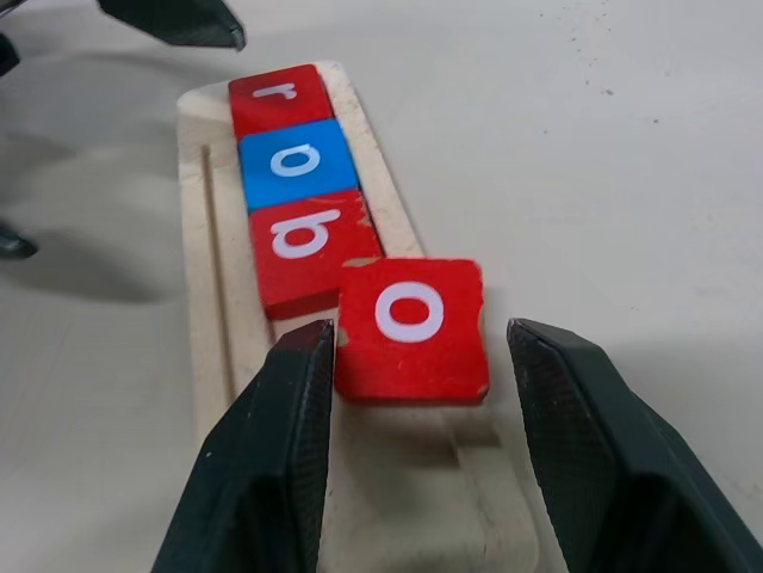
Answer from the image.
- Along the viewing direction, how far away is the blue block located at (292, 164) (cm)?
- I'd estimate 13.5 cm.
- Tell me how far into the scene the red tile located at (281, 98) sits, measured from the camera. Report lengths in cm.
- Roughly 15.3 cm.
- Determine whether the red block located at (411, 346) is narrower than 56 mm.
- Yes
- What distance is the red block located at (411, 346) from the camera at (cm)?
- 9.8 cm, roughly.
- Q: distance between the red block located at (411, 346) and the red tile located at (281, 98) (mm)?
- roughly 99 mm
